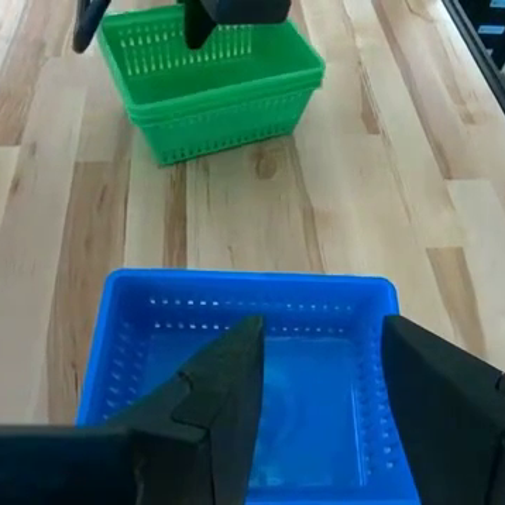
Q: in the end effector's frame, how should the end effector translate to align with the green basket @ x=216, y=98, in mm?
64 mm left, then 51 mm up

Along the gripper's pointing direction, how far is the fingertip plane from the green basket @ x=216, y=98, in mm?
254 mm

